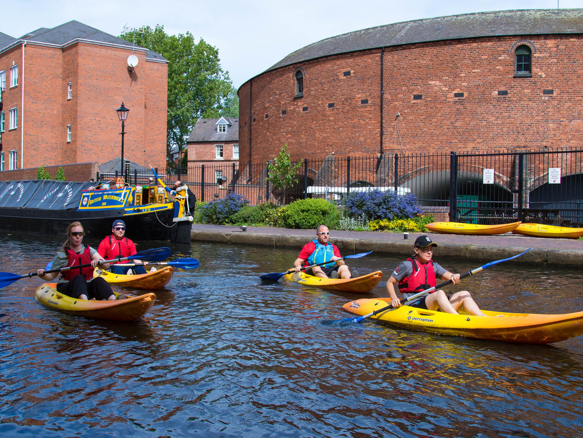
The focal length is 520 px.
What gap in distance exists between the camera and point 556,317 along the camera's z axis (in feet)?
18.3

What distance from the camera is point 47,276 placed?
760cm

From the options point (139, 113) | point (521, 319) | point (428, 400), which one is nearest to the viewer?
point (428, 400)

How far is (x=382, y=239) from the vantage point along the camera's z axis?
14212 millimetres

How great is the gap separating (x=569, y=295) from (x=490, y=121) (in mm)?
16390

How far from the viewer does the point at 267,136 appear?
100 feet

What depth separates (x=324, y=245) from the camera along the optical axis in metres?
9.48

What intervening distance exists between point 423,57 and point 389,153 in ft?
15.2

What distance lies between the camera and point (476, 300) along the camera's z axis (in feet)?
27.3

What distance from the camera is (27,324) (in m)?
6.77

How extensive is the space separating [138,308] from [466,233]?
456 inches

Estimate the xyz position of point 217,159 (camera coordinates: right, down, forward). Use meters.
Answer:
(-7.84, -6.37, 55.78)

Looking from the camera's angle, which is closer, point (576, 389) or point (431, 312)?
point (576, 389)

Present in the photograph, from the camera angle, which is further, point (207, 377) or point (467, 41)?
point (467, 41)

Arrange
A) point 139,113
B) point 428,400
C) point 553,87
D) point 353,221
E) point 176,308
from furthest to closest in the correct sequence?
point 139,113, point 553,87, point 353,221, point 176,308, point 428,400

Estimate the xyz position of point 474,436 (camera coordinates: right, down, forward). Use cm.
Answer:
(137, 163, 392)

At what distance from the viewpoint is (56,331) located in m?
6.47

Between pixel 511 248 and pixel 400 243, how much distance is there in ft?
8.58

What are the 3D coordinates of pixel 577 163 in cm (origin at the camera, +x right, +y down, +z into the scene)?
(1217, -236, 2232)

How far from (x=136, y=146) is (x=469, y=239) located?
25.6 m

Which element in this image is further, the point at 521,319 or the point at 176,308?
the point at 176,308

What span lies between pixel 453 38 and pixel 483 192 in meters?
7.11

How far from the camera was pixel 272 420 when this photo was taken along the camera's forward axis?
4.18 metres
